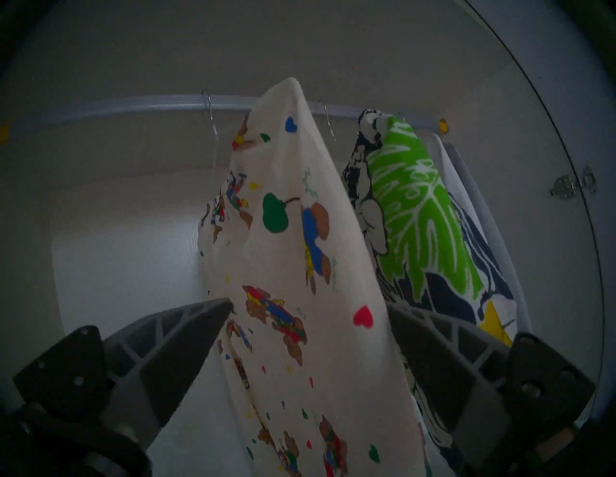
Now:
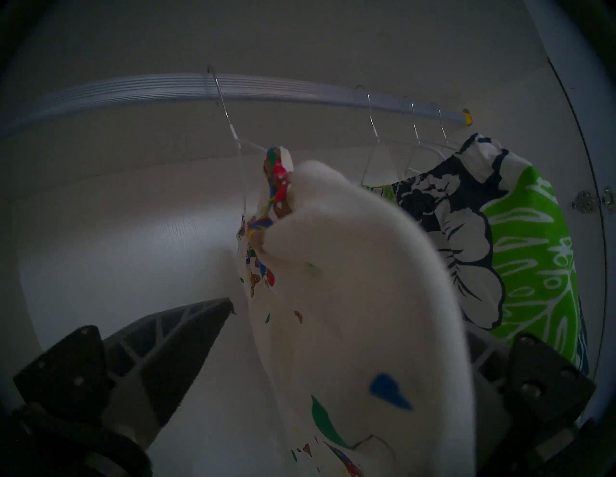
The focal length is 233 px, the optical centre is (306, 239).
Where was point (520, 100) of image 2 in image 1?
[491, 102]
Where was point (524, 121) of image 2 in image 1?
[496, 121]
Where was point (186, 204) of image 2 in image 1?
[193, 201]
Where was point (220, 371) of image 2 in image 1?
[210, 344]
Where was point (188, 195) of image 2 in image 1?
[195, 193]
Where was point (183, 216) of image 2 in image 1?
[189, 209]
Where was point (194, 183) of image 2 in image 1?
[200, 184]
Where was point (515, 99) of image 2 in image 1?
[486, 103]
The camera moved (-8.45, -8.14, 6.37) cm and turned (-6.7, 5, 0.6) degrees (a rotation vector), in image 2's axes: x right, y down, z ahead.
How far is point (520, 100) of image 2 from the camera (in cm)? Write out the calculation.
Same point in image 1: (491, 102)
Lens distortion: too large to triangulate
Depth ≈ 43.6 cm
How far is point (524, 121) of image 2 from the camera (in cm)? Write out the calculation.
Same point in image 1: (496, 121)
Lens distortion: too large to triangulate
Depth ≈ 44.7 cm
